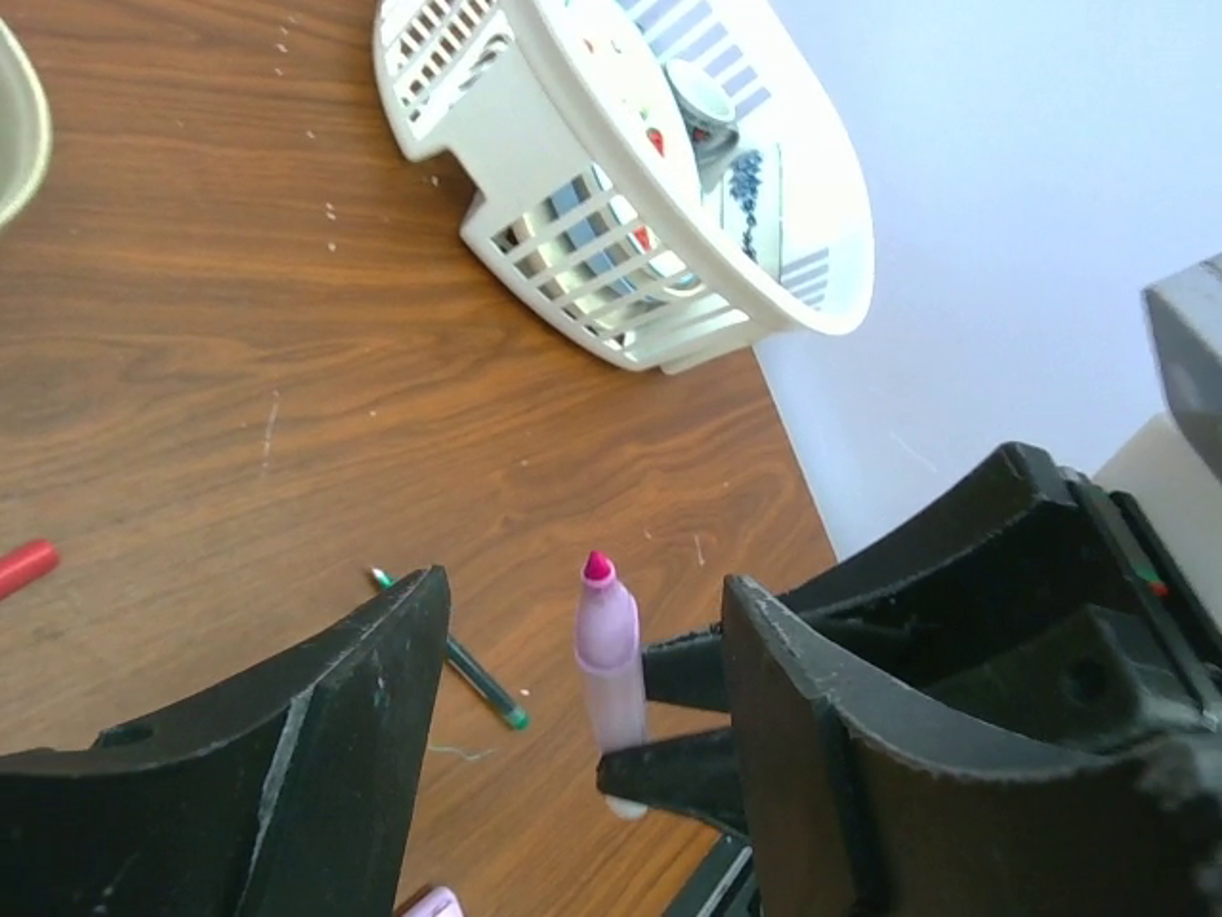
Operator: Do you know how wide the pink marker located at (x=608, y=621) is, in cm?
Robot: 1.5cm
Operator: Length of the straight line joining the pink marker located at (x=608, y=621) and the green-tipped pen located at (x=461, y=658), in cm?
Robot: 24.9cm
